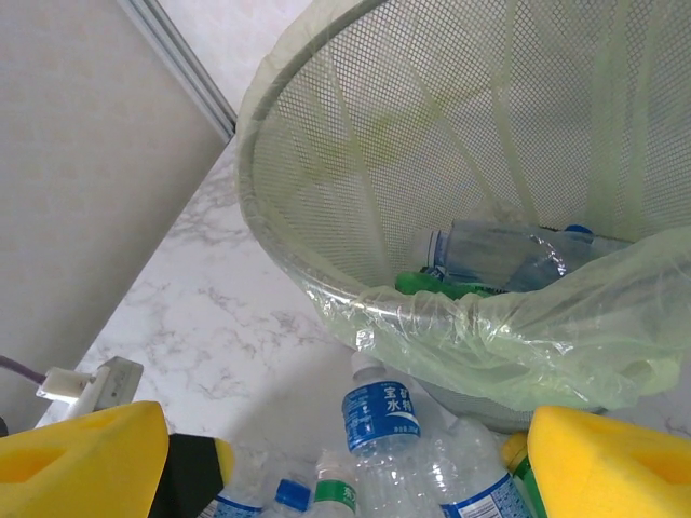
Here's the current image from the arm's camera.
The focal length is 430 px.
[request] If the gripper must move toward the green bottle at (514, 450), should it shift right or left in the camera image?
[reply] right
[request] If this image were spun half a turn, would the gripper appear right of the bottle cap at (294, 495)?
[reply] no
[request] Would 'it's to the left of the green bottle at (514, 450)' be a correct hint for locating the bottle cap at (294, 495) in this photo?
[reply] yes
